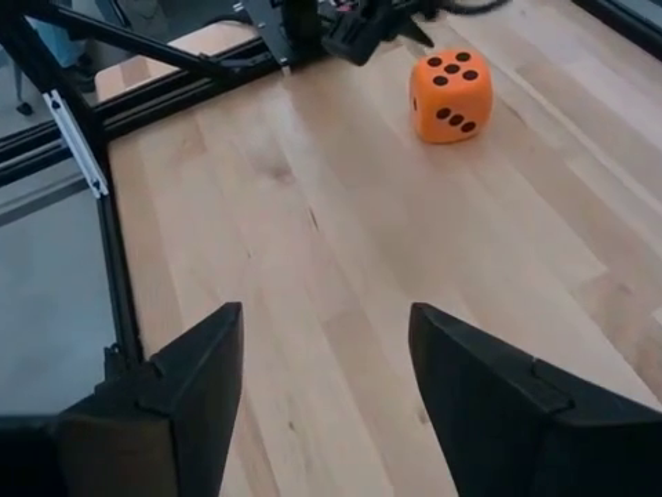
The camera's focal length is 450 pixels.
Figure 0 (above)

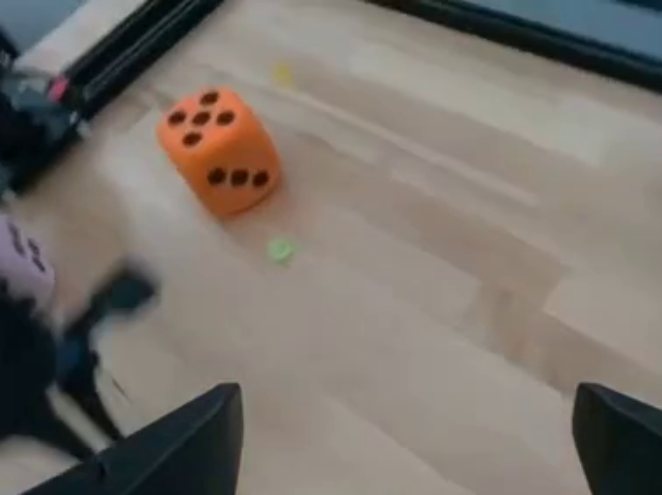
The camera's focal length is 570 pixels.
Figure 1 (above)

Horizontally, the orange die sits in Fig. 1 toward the left.
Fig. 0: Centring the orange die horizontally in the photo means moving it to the left.
